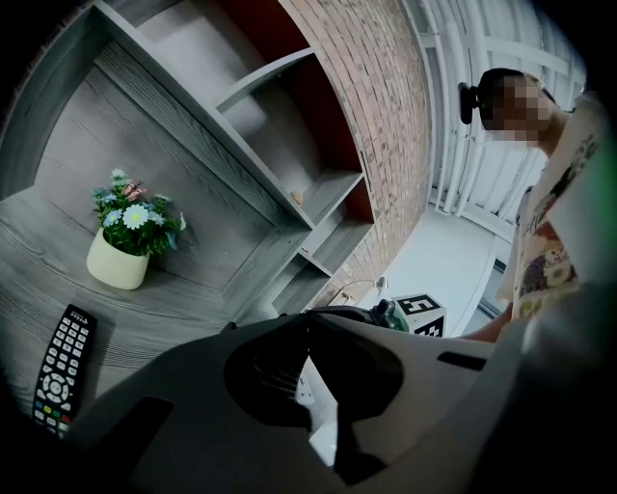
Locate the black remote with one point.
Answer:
(60,381)

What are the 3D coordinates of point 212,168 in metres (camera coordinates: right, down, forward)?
(-0.194, -0.157, 0.249)

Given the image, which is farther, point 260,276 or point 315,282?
point 315,282

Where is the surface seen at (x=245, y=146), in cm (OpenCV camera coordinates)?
(-8.8, -14.1, 17.6)

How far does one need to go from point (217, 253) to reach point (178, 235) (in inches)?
4.34

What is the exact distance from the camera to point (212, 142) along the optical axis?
0.219 meters

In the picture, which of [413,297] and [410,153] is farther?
[410,153]

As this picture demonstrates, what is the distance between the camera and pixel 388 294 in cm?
158.2

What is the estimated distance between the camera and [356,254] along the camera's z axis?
0.914m

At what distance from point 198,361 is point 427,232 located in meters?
2.321

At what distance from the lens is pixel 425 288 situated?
1.405 m

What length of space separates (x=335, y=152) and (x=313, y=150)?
0.064 meters

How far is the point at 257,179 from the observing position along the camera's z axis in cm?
29.8

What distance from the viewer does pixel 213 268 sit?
0.372 meters

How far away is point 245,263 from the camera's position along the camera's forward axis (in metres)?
0.420

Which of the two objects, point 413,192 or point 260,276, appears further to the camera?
point 413,192

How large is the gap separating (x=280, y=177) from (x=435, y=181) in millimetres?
2330

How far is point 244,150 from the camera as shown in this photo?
178 millimetres
